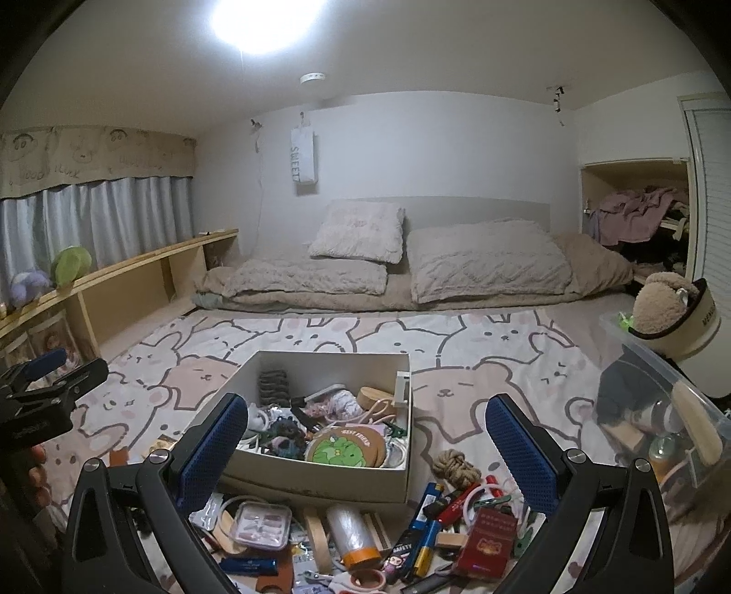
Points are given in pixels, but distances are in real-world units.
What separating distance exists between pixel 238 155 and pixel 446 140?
1.104 meters

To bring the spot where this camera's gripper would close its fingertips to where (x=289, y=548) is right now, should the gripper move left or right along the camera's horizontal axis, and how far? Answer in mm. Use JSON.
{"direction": "left", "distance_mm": 97}

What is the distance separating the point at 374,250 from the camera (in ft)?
3.692

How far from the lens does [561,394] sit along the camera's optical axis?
0.472m

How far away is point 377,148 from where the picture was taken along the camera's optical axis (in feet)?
3.936

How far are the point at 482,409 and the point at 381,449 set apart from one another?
0.247 metres

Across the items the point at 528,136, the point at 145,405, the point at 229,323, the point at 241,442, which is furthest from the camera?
the point at 528,136

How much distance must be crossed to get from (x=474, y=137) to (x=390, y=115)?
424mm

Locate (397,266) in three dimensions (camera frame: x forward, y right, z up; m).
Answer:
(1.192, 0.123, 0.205)

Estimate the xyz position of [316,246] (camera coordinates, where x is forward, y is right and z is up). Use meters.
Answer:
(1.143, -0.215, 0.284)

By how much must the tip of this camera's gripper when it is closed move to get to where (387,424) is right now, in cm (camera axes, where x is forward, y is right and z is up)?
(27.7, 2.8, -13.1)

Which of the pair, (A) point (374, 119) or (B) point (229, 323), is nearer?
(B) point (229, 323)

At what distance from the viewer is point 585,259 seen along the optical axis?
3.072 ft

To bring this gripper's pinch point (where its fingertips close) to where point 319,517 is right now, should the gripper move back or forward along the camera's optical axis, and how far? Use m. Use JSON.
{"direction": "forward", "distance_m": 0.160}

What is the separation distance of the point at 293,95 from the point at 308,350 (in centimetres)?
119.1

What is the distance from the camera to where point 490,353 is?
0.672m

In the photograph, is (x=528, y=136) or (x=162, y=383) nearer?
(x=162, y=383)

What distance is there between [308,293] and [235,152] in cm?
98.9

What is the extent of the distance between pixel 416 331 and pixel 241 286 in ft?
2.322

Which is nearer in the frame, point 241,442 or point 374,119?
point 241,442

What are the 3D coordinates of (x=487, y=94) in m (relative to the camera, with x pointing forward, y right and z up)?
(1.009, 0.601, 1.112)

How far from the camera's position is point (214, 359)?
2.392ft

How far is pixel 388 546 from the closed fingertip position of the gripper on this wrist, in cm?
26.1

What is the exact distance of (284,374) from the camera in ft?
1.736

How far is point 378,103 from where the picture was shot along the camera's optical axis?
110.0cm

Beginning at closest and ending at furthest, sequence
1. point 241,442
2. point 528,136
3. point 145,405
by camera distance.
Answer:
point 241,442, point 145,405, point 528,136

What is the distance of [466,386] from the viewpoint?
565 millimetres
